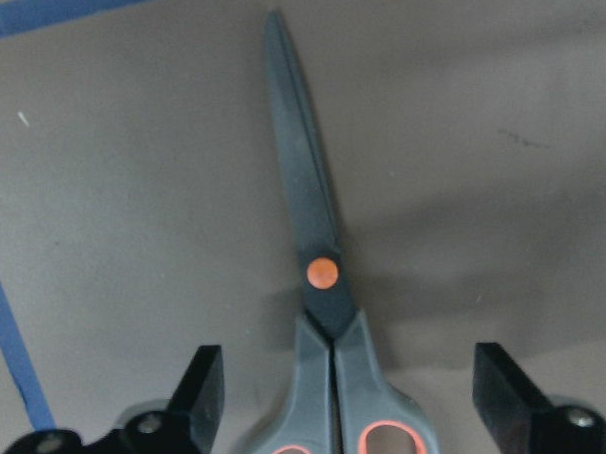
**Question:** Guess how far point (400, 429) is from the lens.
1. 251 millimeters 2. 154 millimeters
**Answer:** 2

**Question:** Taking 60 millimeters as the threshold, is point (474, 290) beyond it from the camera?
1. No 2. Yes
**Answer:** 2

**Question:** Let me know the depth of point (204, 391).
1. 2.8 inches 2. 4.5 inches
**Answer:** 2

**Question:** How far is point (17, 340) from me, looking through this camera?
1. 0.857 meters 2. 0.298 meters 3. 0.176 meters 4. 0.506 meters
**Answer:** 3

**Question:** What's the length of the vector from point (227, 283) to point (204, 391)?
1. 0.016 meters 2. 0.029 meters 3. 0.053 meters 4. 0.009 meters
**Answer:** 3

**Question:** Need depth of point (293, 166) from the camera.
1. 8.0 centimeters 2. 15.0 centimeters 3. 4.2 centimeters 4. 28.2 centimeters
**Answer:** 2

